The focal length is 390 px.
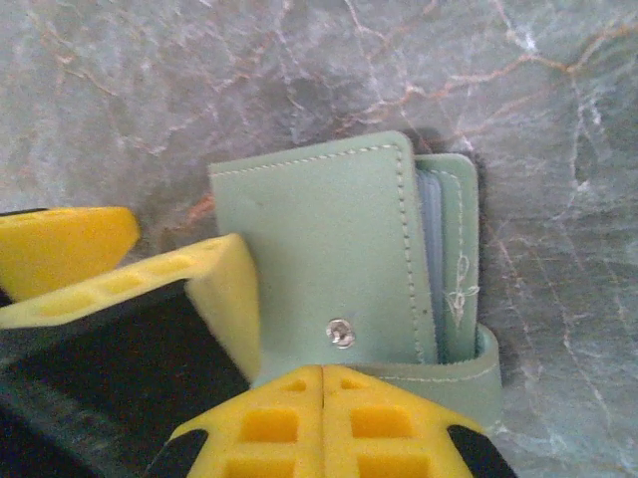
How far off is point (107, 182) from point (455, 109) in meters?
0.164

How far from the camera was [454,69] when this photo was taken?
87mm

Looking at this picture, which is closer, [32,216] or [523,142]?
[523,142]

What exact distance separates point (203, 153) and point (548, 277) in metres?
0.115

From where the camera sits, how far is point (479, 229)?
0.306ft

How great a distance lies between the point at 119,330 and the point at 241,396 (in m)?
0.026

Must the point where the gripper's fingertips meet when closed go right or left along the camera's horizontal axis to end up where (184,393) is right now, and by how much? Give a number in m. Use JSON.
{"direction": "left", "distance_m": 0.031}

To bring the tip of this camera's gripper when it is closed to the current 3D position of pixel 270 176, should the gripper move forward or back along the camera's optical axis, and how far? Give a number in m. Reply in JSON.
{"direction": "forward", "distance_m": 0.017}

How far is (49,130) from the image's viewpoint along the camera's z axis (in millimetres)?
204

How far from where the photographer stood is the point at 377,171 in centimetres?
9.3

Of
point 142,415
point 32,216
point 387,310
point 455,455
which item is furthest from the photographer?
point 32,216

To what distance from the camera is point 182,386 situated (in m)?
0.084

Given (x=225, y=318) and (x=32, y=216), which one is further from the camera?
(x=32, y=216)

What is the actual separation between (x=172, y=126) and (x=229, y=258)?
71mm

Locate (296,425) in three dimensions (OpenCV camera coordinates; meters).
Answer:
(-0.005, 0.034, 0.069)

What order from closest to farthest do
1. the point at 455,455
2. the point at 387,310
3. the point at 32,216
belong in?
1. the point at 455,455
2. the point at 387,310
3. the point at 32,216

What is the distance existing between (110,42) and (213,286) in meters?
0.126

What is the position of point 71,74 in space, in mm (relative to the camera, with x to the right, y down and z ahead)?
(-116, -75, 178)

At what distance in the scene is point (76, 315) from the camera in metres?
0.072

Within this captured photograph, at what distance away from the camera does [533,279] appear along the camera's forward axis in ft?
0.294

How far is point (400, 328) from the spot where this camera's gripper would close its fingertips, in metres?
0.023

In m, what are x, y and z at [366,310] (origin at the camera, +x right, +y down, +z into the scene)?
(0.011, 0.019, 0.101)

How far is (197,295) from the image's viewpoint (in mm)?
85

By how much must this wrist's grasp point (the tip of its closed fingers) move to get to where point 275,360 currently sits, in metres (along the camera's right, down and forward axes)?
(-0.015, 0.005, 0.030)

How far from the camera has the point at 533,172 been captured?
0.275 ft

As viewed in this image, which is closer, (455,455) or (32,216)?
(455,455)

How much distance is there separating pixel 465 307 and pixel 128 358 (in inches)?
2.96
